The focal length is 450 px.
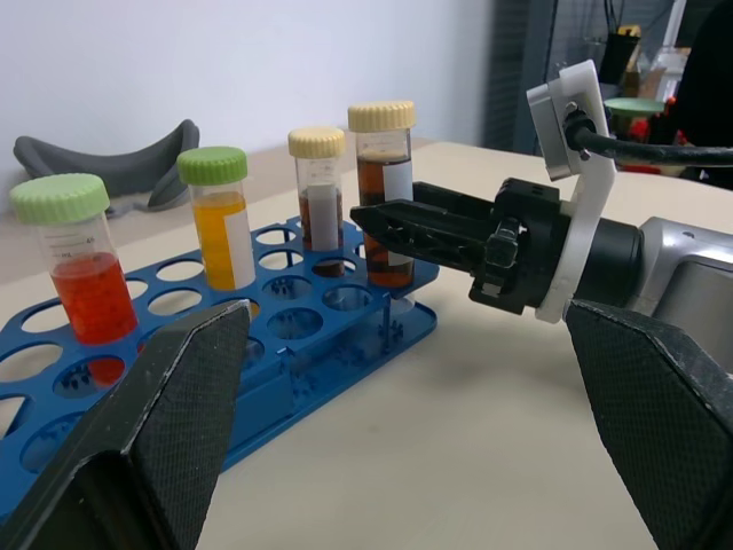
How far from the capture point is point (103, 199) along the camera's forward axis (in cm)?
20.0

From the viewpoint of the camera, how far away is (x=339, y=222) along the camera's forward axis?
0.963 feet

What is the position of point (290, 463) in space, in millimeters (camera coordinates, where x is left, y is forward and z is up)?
(36, 209, -87)

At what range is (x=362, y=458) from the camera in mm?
210

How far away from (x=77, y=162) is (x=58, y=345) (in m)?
0.38

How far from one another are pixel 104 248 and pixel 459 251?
0.16m

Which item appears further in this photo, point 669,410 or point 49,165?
point 49,165

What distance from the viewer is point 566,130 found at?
17.7 cm

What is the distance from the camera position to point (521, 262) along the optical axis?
0.21 metres

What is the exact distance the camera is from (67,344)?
0.715 ft

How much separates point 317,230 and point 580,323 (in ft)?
0.70

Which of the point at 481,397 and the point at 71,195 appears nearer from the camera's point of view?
the point at 71,195

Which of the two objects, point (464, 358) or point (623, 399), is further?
point (464, 358)

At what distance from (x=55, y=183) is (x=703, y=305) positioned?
28.1 centimetres

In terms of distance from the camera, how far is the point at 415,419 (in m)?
0.23

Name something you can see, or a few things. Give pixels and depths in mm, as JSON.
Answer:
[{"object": "brown cream-capped tube", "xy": [317, 189], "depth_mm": 277}]

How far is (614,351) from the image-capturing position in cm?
8.1

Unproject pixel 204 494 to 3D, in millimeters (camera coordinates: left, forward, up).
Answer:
(26, 73, -36)
